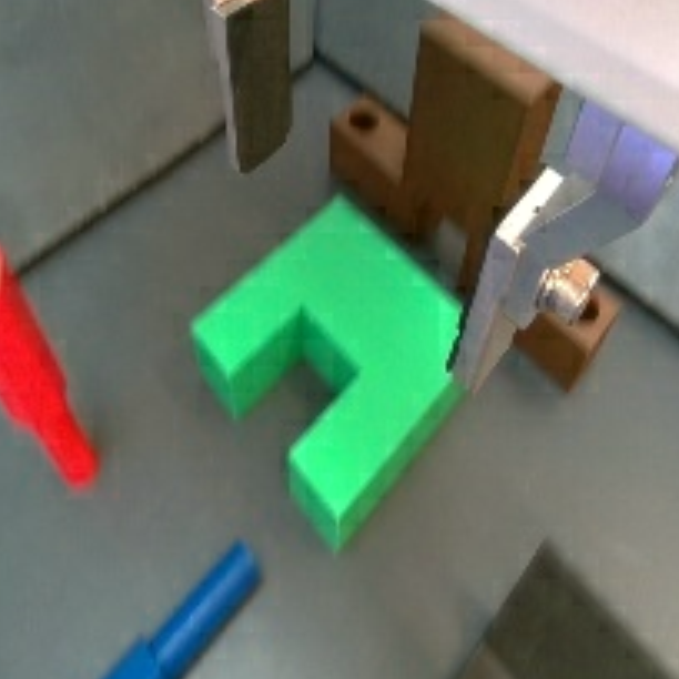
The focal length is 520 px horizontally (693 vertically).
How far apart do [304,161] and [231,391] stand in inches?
6.03

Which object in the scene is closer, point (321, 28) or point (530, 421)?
point (530, 421)

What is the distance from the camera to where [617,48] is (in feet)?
0.205

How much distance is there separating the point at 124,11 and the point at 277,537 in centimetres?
25.3

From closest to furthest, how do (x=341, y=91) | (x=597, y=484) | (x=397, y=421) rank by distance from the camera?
(x=397, y=421)
(x=597, y=484)
(x=341, y=91)

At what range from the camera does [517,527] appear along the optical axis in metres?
0.237

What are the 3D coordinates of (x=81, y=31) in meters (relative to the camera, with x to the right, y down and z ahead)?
(-0.151, -0.135, 0.299)

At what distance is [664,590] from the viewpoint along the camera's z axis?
226mm

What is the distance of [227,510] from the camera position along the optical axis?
235 mm

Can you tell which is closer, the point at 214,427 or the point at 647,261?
the point at 214,427

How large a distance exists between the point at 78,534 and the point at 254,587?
0.268ft

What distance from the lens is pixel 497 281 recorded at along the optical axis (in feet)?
0.376

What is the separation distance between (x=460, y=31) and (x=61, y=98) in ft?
0.732

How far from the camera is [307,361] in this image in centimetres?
27.4

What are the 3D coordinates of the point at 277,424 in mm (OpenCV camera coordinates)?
(-30, 31, 256)

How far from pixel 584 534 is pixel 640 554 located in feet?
0.080

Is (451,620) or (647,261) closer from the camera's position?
(451,620)

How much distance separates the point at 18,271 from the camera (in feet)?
0.970

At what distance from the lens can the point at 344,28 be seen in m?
0.384

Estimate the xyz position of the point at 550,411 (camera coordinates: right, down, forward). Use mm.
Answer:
(106, 27, 265)

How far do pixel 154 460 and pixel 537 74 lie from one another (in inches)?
8.49

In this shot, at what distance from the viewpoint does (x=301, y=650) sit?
209mm

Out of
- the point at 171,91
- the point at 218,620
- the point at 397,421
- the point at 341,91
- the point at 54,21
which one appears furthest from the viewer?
the point at 341,91
